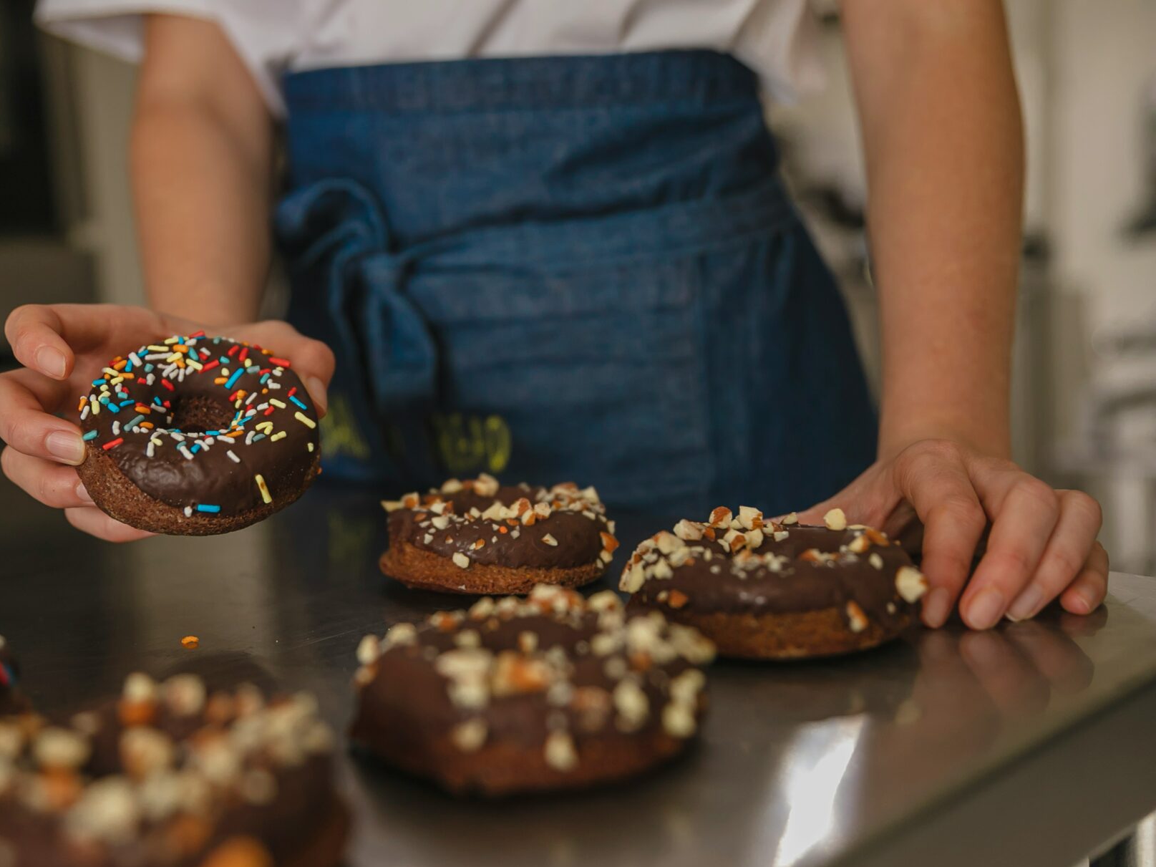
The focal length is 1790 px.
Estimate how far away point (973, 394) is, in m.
0.73
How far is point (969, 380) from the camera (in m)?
0.73
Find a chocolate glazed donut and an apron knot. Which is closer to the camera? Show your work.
Chocolate glazed donut: pixel (530, 693), depth ≈ 50.8 cm
Apron knot: pixel (363, 291), depth ≈ 87.8 cm
Compare the depths: 50.8 < 87.8
Answer: chocolate glazed donut
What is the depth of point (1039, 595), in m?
0.61
